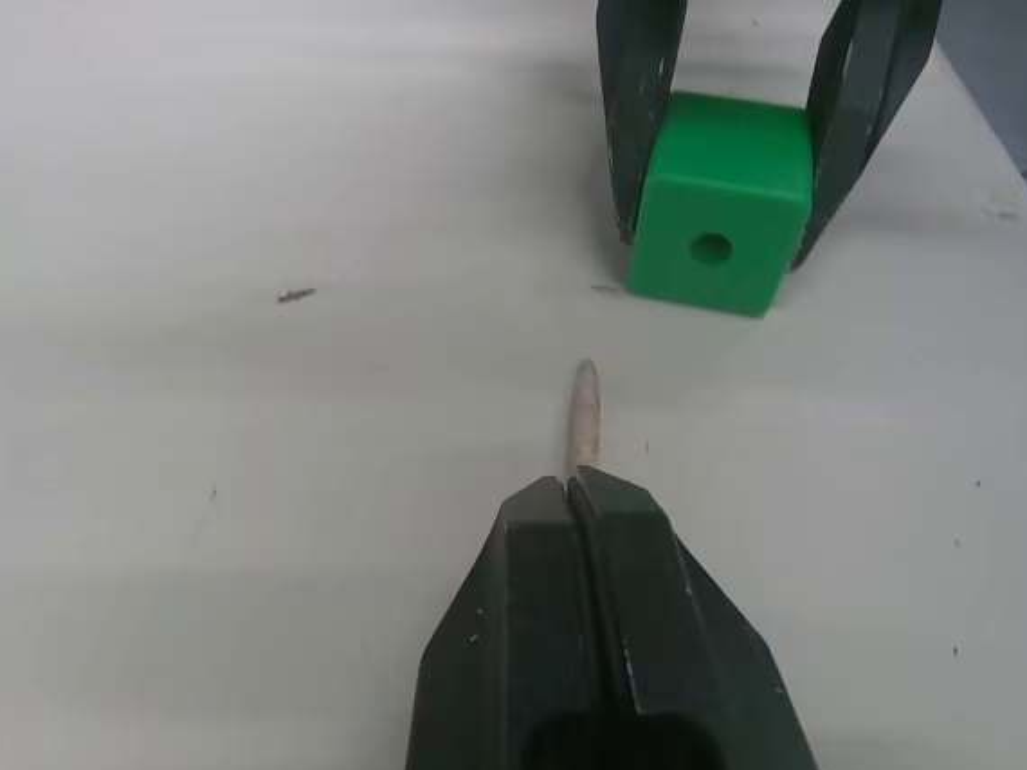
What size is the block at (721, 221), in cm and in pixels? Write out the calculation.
Physical size ≈ 3.9 cm
Edge pixels: (706, 307), (744, 101)
Size in pixels = √((744 - 706)² + (307 - 101)²) = 209 px
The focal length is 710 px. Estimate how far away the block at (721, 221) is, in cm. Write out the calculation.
Distance from the camera = focal length × physical size / size in pixels = 710 × 3.9 / 209 = 13.2 cm
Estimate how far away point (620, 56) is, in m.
0.128
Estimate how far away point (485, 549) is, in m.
0.077
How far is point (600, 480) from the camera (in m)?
0.090
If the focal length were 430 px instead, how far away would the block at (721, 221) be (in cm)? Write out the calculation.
Distance from the camera = focal length × physical size / size in pixels = 430 × 3.9 / 209 = 8.0 cm
